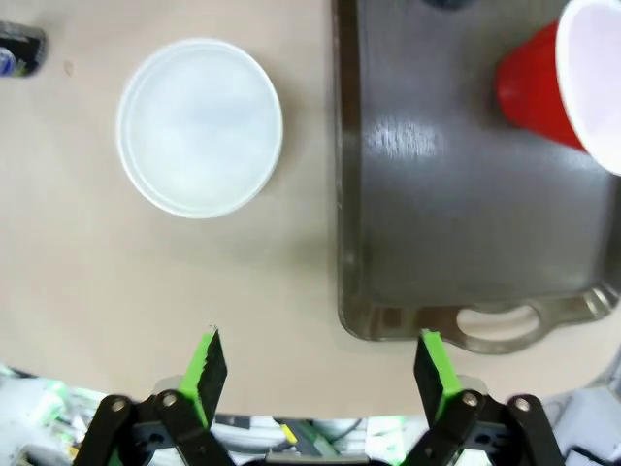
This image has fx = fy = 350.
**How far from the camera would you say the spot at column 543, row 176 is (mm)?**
244 mm.

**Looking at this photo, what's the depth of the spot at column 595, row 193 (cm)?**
24.5 cm.

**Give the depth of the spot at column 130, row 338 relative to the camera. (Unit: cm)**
31.1 cm.

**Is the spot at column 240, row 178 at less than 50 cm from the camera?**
Yes.

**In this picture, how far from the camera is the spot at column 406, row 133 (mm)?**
240 mm.

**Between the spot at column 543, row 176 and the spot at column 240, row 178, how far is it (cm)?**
24.4 cm.

